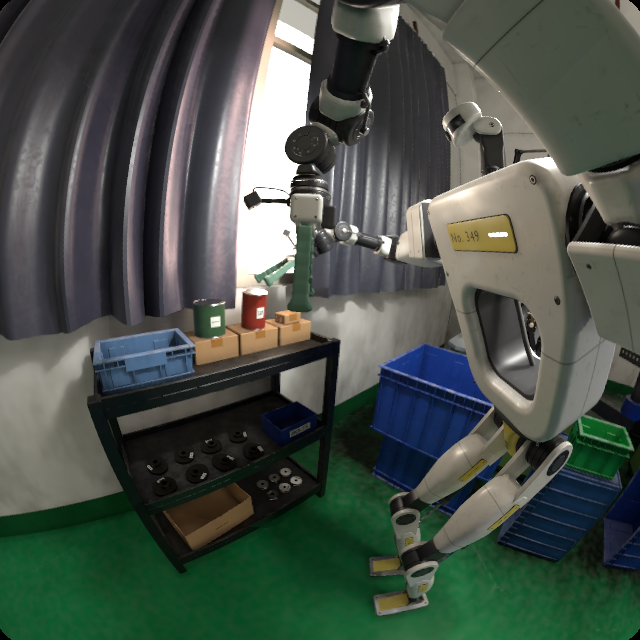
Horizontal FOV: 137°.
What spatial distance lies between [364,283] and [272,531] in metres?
1.513

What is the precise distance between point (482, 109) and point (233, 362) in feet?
16.363

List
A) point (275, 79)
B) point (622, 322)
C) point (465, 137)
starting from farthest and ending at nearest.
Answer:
1. point (275, 79)
2. point (465, 137)
3. point (622, 322)

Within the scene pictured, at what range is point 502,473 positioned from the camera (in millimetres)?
468

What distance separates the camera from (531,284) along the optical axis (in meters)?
0.294

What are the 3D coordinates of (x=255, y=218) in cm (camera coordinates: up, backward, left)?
(347.7, -856.7, 221.0)

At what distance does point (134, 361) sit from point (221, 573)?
3.269ft

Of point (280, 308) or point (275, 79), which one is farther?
point (275, 79)

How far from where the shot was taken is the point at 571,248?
17.2 cm

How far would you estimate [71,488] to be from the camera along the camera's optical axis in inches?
26.80

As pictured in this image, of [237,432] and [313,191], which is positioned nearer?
[313,191]

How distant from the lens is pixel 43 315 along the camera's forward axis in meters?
0.525

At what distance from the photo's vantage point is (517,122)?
8.176 ft

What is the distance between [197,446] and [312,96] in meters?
1.768

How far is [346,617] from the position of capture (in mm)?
574

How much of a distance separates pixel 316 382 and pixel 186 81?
1755 mm

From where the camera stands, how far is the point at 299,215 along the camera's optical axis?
1.204 ft

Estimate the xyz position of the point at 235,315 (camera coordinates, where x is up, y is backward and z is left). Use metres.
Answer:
(0.021, -1.218, 0.397)

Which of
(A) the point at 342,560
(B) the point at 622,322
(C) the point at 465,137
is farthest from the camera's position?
(A) the point at 342,560

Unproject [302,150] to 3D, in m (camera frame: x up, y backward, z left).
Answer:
(0.260, -0.355, 0.027)

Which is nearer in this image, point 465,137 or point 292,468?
point 465,137

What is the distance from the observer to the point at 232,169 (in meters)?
0.872

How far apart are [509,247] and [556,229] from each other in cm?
10.3
